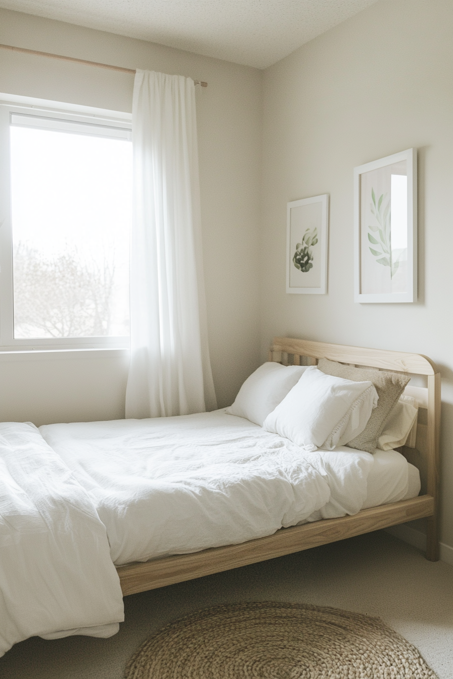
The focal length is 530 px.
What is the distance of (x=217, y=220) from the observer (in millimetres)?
3510

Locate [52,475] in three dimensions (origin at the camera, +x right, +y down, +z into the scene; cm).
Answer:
(-64, 50, 194)

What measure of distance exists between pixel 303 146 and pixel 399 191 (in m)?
0.93

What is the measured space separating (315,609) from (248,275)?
87.8 inches

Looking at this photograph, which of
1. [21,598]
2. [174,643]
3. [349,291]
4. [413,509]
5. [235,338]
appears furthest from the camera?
[235,338]

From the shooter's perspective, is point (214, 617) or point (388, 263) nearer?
point (214, 617)

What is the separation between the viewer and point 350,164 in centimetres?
290

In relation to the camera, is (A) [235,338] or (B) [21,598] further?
(A) [235,338]

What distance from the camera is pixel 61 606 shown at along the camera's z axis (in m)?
1.54

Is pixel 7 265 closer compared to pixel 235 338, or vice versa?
pixel 7 265

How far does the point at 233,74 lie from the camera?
11.5ft

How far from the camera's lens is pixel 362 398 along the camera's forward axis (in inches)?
93.9

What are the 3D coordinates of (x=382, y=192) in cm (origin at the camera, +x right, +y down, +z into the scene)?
(79, -74, 266)

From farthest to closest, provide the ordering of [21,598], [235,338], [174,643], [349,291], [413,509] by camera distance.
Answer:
1. [235,338]
2. [349,291]
3. [413,509]
4. [174,643]
5. [21,598]

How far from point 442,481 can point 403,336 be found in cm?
71

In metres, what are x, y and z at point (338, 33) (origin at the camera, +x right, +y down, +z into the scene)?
(0.63, -1.72, 2.95)

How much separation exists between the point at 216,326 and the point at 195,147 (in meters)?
1.15

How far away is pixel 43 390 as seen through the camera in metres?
3.03

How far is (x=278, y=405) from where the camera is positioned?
2762 mm

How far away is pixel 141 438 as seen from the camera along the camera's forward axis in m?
2.66

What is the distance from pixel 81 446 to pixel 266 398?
1.03m

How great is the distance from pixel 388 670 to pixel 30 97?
3.13m

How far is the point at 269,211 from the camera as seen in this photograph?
142 inches
